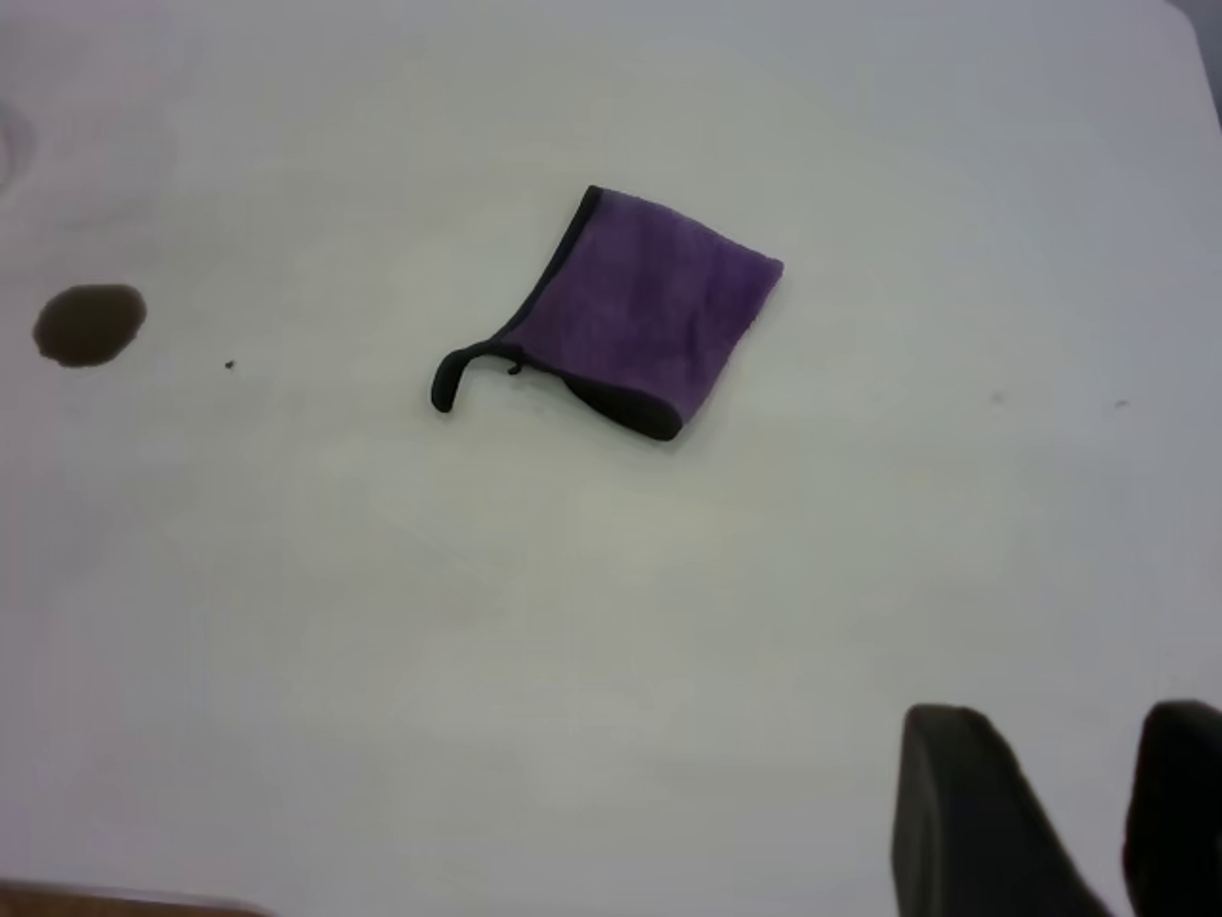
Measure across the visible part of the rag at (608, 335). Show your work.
Real size ≈ 10.5 cm
Opposite edges: (533, 289), (707, 396)
Size in pixels = √((707 - 533)² + (396 - 289)²) = 204 px
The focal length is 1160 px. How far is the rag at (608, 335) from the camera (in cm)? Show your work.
Depth = focal length × real size / size in pixels = 1160 × 10.5 / 204 = 59.7 cm
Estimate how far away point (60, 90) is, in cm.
64.4
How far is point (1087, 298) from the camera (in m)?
0.59
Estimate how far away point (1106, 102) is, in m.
0.66
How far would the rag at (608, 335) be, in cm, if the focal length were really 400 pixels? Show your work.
Depth = focal length × real size / size in pixels = 400 × 10.5 / 204 = 20.6 cm
